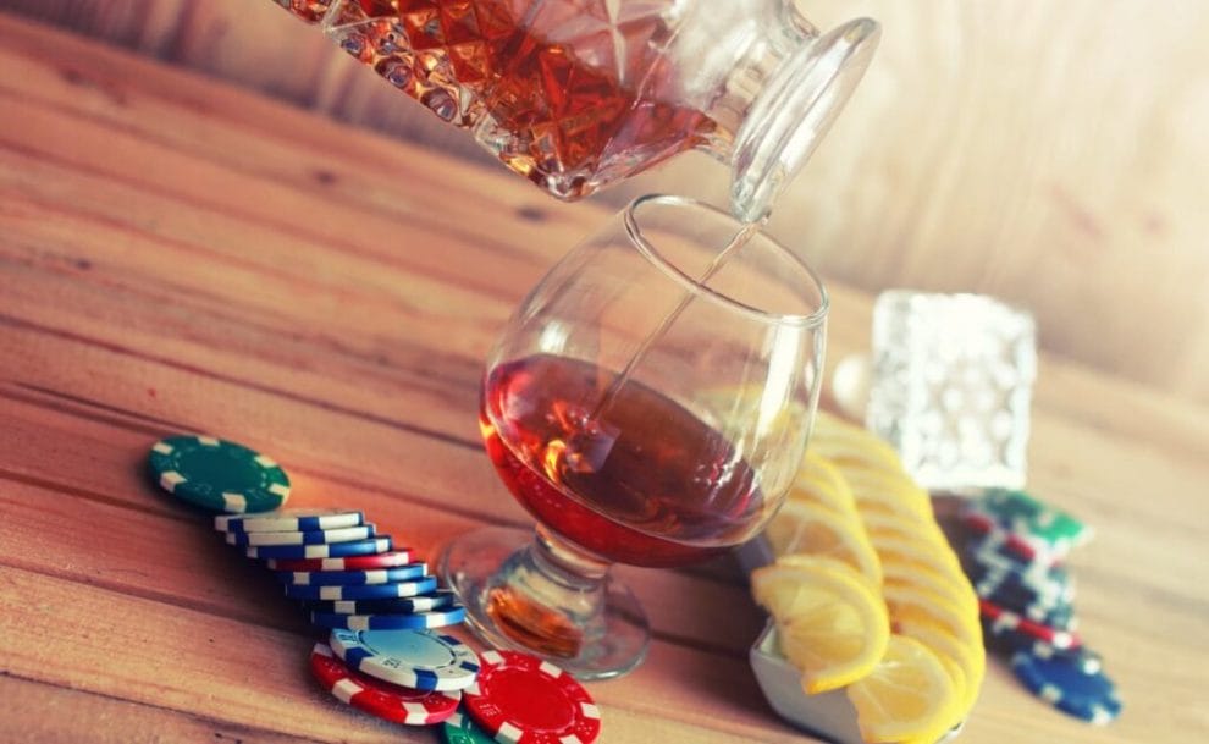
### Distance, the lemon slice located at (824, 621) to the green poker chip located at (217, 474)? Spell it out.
seventeen centimetres

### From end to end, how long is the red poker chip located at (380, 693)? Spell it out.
four centimetres

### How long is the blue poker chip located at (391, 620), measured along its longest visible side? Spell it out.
four centimetres

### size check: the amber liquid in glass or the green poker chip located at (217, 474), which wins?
the amber liquid in glass

